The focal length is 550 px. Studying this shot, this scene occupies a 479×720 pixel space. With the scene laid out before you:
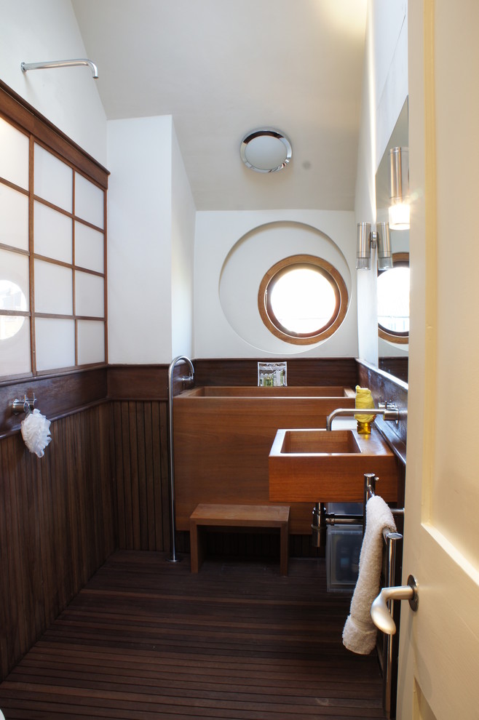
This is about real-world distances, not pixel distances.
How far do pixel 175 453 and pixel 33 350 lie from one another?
3.80 ft

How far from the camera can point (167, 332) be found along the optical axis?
329 centimetres

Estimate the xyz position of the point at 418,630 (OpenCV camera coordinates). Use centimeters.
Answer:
(27, 40, 82)

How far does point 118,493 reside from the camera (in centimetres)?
332

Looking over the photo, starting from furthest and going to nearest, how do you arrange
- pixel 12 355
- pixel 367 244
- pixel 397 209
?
pixel 367 244 > pixel 12 355 > pixel 397 209

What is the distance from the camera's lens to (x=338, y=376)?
3807 mm

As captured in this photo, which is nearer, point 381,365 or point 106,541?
point 381,365

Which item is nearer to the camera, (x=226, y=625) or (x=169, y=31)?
(x=226, y=625)

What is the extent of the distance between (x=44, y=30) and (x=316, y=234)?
213 centimetres

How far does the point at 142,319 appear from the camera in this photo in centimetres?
328

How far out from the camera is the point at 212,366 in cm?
393

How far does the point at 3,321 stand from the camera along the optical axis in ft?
7.23

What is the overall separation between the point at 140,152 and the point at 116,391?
143cm

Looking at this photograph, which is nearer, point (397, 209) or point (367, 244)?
point (397, 209)

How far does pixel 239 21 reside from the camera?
2885 mm

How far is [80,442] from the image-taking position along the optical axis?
286cm

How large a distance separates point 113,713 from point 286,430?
4.01 ft

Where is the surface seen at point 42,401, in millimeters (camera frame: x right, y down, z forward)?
(-884, 188, 2475)

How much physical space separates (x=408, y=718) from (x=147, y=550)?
2.63 metres

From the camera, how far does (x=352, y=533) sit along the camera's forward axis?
2.65 metres

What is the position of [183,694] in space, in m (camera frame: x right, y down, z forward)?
(-0.20, 1.22, 2.01)

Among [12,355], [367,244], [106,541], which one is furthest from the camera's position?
[106,541]

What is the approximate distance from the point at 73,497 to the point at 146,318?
43.3 inches
